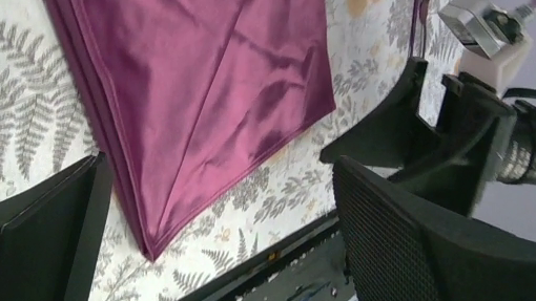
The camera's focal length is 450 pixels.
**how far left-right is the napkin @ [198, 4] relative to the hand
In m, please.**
Looks like 0.016 m to the left.

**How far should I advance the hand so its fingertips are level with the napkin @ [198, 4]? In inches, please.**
Around 6.3 in forward.

